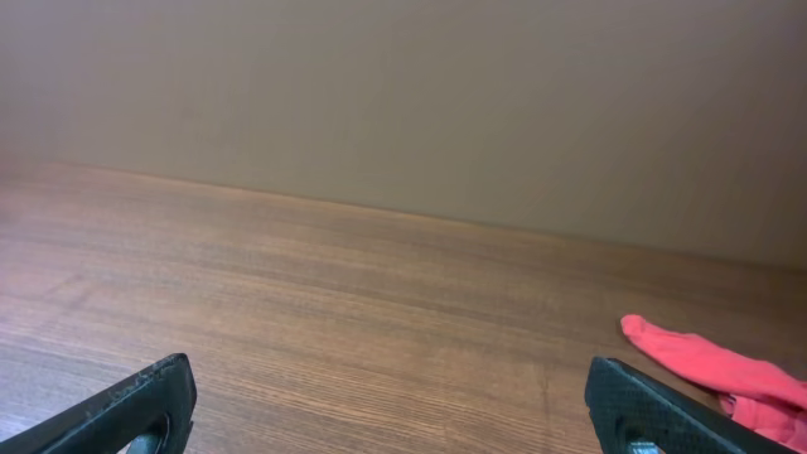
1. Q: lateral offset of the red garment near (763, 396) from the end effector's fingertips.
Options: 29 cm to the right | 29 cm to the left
29 cm to the right
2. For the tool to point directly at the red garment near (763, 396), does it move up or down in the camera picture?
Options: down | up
down
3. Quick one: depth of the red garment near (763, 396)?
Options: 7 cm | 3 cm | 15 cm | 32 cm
32 cm
